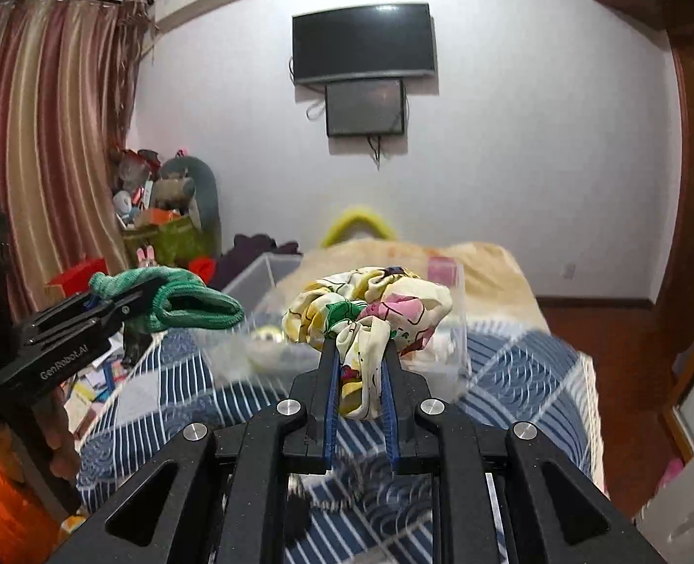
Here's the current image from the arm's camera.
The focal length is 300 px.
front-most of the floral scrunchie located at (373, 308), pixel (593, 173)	The floral scrunchie located at (373, 308).
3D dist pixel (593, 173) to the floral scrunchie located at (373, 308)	1822 mm.
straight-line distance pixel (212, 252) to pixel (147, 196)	564 mm.
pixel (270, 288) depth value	403 mm.
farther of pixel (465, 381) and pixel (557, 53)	Pixel (557, 53).
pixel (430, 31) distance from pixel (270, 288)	1476 mm.
